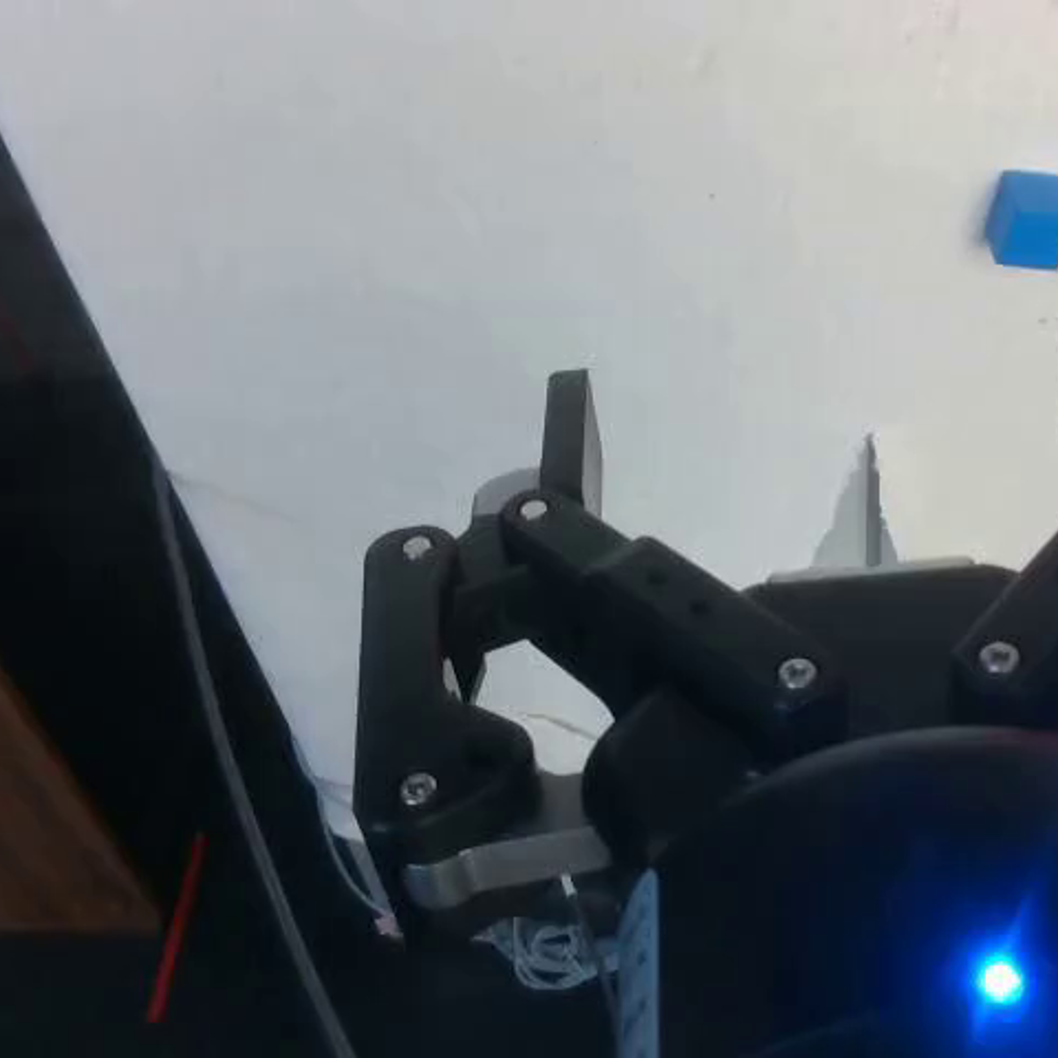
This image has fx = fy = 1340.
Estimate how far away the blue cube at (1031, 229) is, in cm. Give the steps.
Actual size ≈ 4.0 cm
Endpoints: (1026, 268), (1040, 172)
Size in pixels = sqrt((1040 - 1026)^2 + (268 - 172)^2) = 97 px
Distance from the camera = focal length * actual size / size in pixels = 1340 * 4.0 / 97 = 55.3 cm
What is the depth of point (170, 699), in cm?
204.8
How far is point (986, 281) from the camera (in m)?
0.623
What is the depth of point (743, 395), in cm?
67.8
